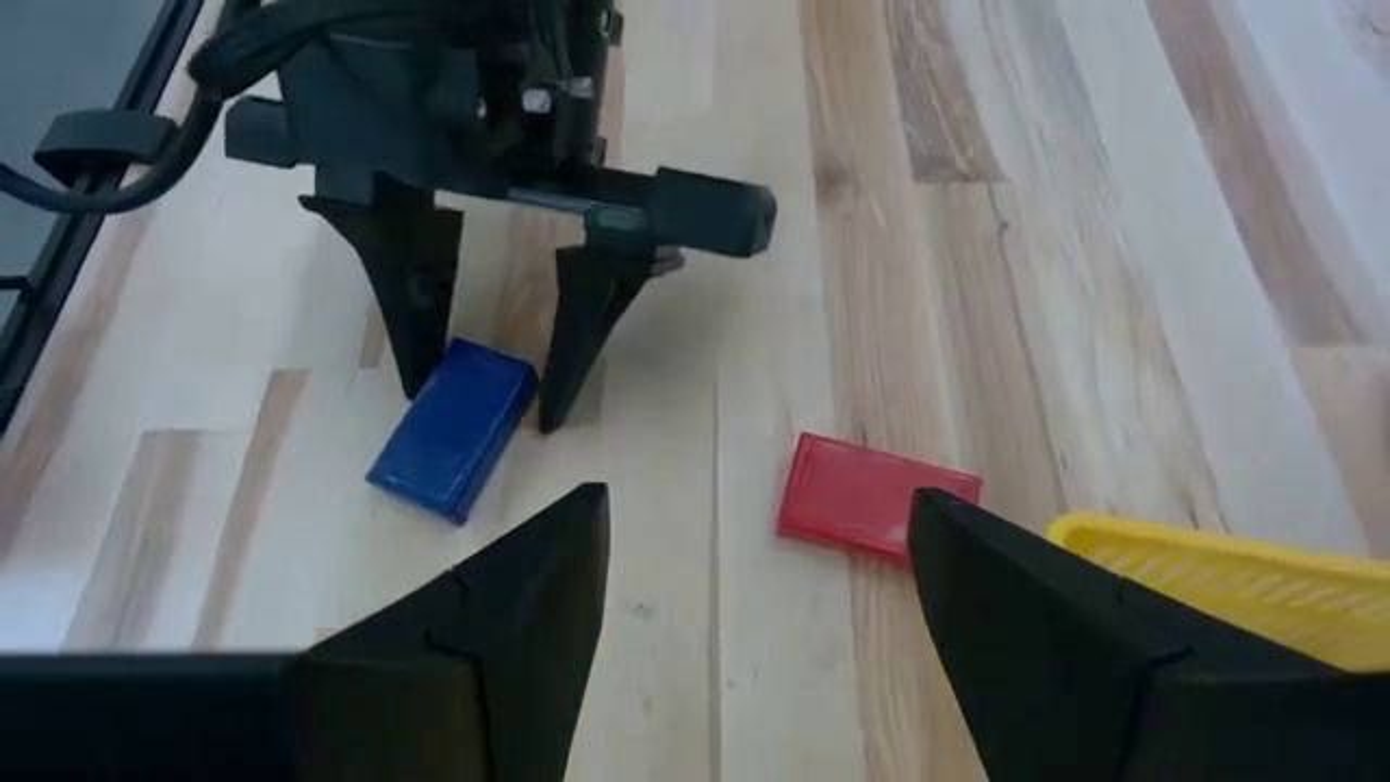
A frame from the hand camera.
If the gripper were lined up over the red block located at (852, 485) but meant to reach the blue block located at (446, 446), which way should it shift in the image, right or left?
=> left
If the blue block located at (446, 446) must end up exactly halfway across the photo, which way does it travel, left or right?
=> right
